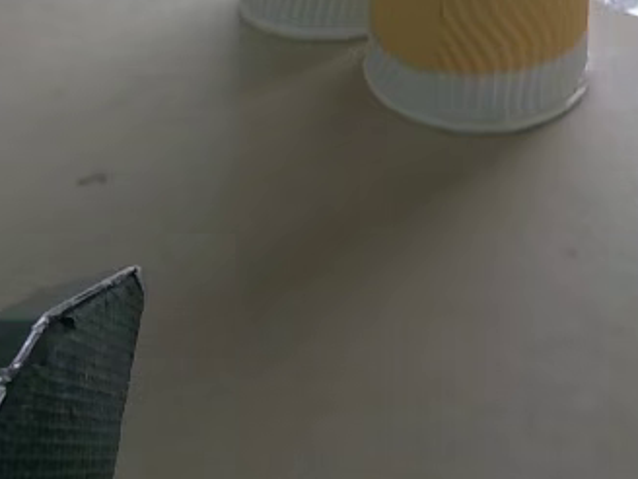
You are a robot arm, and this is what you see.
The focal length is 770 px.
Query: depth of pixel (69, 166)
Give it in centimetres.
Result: 24.1 cm
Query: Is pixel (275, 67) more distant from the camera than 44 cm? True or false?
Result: False
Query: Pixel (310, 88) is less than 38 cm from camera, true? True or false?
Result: True
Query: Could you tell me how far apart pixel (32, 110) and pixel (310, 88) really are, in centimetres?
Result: 9.6 cm
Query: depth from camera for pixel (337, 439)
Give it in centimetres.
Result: 16.2 cm
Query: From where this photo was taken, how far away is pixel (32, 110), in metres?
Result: 0.267 m
